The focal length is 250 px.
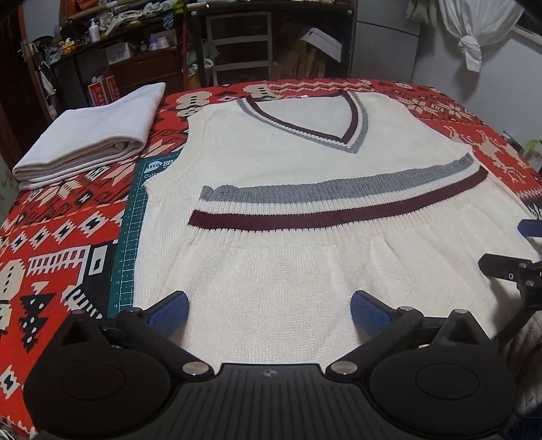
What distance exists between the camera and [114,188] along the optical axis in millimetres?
243

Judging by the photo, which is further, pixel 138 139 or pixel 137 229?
pixel 138 139

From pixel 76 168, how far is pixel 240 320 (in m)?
0.311

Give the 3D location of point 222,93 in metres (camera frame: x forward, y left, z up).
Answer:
(0.411, 0.090, 0.266)

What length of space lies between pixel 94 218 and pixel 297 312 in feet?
0.711

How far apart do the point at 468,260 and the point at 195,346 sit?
21.4cm

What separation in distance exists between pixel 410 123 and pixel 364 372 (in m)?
0.382

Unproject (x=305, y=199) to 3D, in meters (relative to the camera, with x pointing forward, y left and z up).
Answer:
(0.202, -0.027, 0.030)

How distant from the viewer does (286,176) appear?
224 millimetres

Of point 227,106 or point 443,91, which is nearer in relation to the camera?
point 227,106

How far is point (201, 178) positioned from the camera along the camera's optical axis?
22.2 cm

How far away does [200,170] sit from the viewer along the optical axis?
0.232 m

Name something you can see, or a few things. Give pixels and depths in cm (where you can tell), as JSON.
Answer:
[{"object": "green cutting mat", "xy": [130, 230], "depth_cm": 19.8}, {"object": "red patterned tablecloth", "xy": [50, 237]}, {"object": "folded white garment", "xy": [91, 135], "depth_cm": 26.2}, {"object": "cream knit vest", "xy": [305, 189], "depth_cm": 21.1}]

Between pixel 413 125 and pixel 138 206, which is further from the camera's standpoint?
pixel 413 125

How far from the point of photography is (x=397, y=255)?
0.550ft

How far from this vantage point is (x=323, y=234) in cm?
18.0

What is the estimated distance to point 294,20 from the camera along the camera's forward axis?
4.002 feet

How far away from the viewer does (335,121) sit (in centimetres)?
30.9
